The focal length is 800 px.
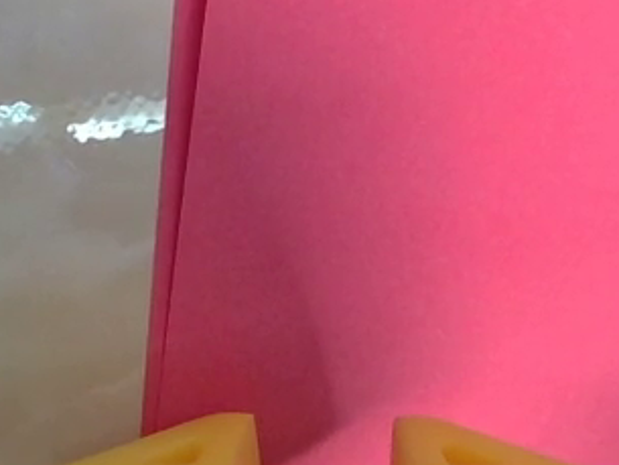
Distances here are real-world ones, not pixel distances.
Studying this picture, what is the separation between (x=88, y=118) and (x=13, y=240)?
0.046 ft

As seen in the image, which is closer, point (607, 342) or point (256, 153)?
point (256, 153)

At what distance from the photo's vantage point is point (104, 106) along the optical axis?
80 mm

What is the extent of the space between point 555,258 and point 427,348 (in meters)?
0.026

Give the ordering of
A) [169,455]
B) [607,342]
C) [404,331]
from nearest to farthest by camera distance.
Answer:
[169,455] < [404,331] < [607,342]

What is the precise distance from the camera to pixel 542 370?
12.1 centimetres

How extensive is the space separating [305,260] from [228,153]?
16 mm

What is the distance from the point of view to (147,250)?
85mm

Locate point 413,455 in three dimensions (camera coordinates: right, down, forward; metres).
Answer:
(0.010, 0.022, 0.081)

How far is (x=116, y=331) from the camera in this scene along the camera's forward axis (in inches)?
3.36

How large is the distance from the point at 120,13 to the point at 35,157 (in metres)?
0.017

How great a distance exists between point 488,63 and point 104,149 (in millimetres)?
52

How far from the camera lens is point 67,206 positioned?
0.262 feet

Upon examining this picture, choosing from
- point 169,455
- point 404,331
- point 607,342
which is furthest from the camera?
point 607,342

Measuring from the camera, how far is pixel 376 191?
0.323 feet

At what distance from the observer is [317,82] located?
9.1cm

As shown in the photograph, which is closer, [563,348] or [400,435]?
[400,435]

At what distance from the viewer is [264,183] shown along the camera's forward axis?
0.295 ft

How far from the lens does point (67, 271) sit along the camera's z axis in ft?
0.267

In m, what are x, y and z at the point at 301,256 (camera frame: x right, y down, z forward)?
(-0.001, 0.003, 0.094)

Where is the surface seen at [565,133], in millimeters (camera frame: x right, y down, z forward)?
(37, -14, 114)

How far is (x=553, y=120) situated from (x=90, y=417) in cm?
7.3
